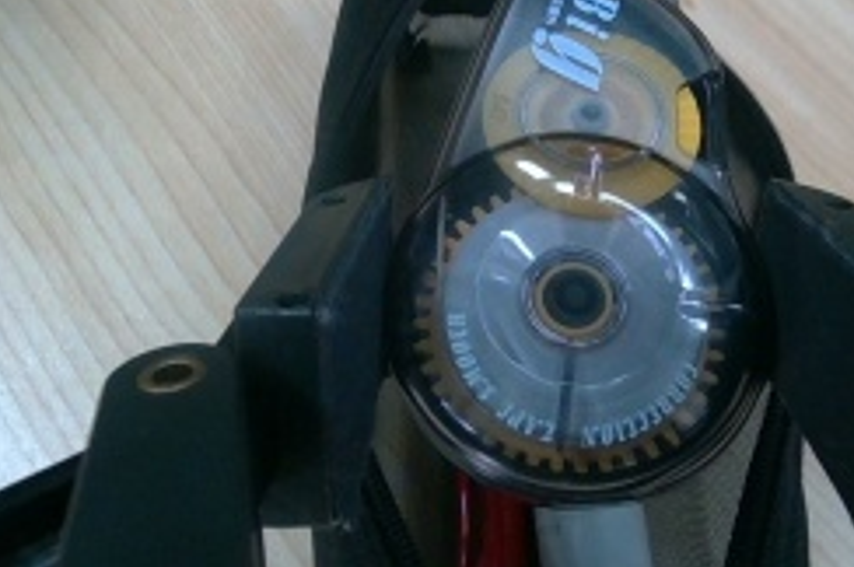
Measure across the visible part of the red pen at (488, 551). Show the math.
Physical size ≈ 1.6 cm
Edge pixels: (460, 551), (533, 551)
Size in pixels = 533 - 460 = 73 px
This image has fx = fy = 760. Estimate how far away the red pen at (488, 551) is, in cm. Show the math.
Depth = focal length × physical size / size in pixels = 760 × 1.6 / 73 = 16.7 cm
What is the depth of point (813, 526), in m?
0.185
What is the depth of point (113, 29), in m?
0.229
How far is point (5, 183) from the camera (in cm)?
20.3
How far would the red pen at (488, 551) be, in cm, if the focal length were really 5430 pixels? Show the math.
Depth = focal length × physical size / size in pixels = 5430 × 1.6 / 73 = 119.0 cm
